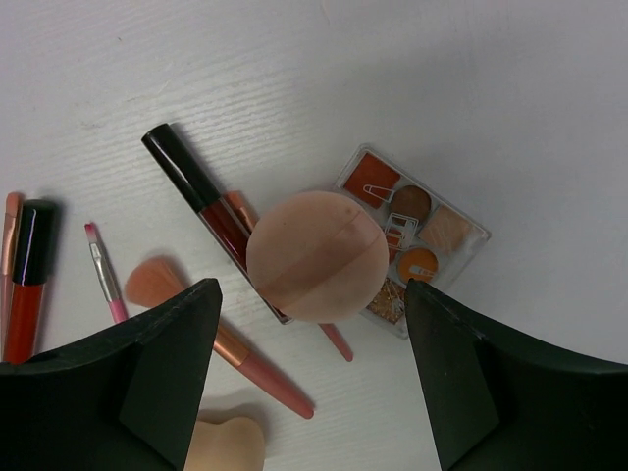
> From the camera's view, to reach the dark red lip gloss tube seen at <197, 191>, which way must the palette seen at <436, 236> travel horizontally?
Left.
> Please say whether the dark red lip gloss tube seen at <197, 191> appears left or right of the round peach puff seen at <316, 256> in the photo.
Left.
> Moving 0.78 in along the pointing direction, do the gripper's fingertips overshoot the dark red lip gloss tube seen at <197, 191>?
No.
